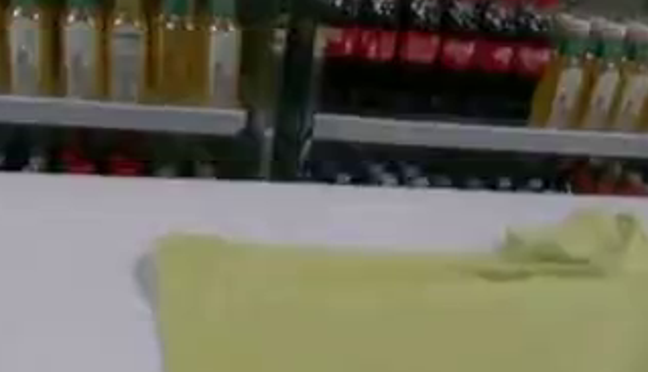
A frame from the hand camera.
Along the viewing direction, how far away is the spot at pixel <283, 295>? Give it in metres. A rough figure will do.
I'd estimate 0.41 metres.
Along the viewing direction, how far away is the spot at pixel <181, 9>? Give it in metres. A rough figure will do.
I'd estimate 1.03 metres.
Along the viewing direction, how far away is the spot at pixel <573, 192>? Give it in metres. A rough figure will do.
I'd estimate 1.39 metres.
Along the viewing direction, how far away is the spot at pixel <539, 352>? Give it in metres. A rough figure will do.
I'd estimate 0.40 metres.
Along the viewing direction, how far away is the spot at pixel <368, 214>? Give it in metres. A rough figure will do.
I'd estimate 0.56 metres.
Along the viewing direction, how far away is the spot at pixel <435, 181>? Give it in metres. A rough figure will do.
I'd estimate 1.38 metres.
